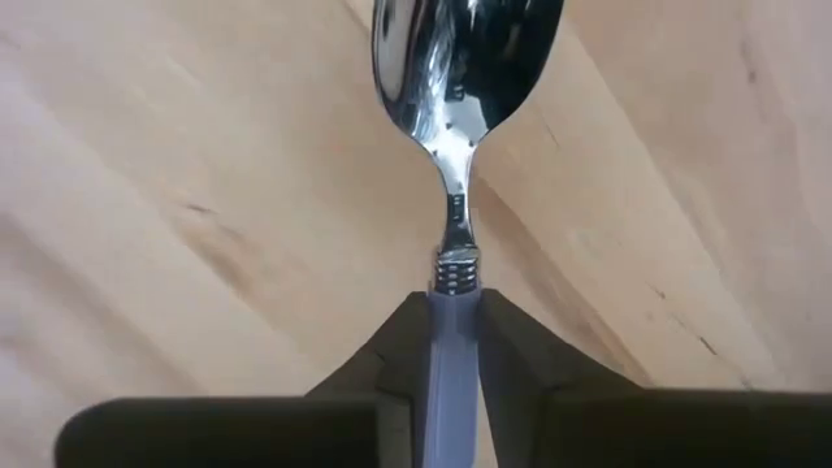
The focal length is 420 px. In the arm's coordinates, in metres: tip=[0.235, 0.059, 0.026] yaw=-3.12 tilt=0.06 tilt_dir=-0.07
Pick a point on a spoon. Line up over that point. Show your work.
Spoon: pixel (458, 78)
Going straight down, the gripper lands at: (453, 307)
Offset right in the image ≈ -0.001 m
Offset up in the image ≈ 0.056 m
Image right, in the arm's axes = (cos(yaw), sin(yaw)) = (cos(-3.12), sin(-3.12)) = (-1.000, -0.022)
Image up, in the arm's axes = (-sin(yaw), cos(yaw)) = (0.022, -1.000)
Move = offset right × image right + offset up × image up = -0.001 × (-1.000, -0.022) + 0.056 × (0.022, -1.000) = (0.002, -0.056) m
New position = tip + move = (0.235, 0.059) + (0.002, -0.056) = (0.237, 0.003) m
Distance to move = √(0.002² + (-0.056)²) = 0.056 m
Lined up to begin with (within 0.02 m)? 0.056 ≥ 0.02, so no
